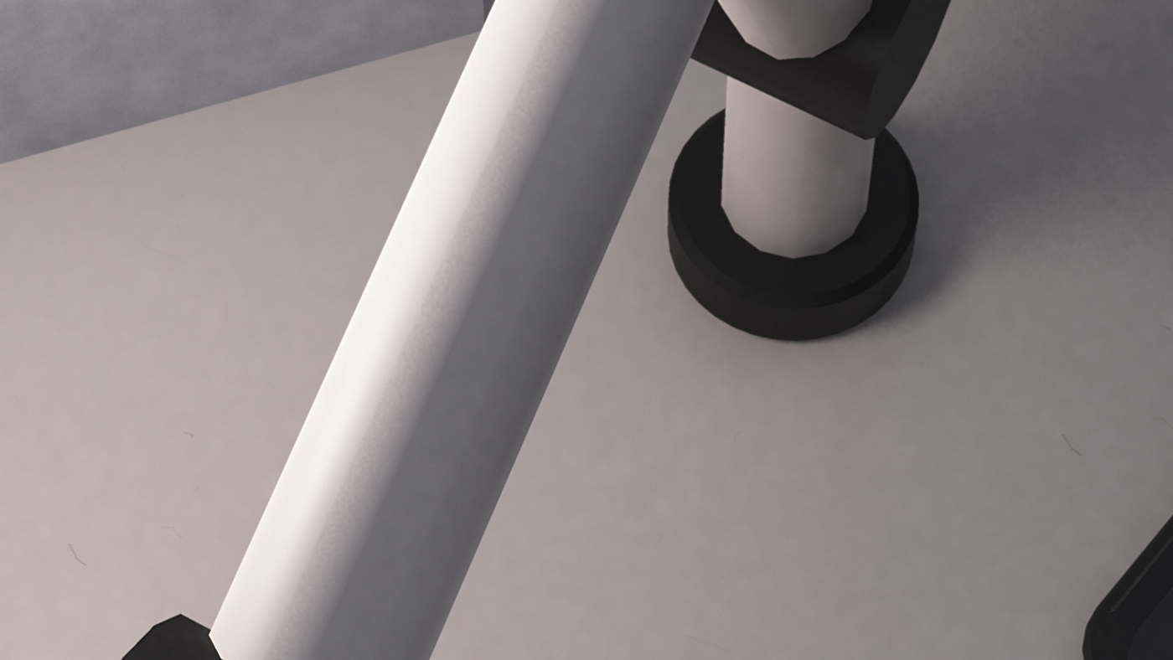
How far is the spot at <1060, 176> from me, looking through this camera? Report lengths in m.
It's about 1.49m away.
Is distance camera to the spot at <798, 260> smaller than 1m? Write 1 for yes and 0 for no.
0
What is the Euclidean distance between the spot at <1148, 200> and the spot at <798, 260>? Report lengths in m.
Around 0.16m, point to point.
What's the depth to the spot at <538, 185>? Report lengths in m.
Its depth is about 1.00m.
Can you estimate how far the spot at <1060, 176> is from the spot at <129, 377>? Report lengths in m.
It comes to 0.39m.
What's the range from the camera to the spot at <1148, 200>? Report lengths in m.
I'd say 1.49m.
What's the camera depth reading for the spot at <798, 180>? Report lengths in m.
The camera is 1.38m from the spot at <798, 180>.
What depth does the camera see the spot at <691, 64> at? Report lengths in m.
Maybe 1.52m.
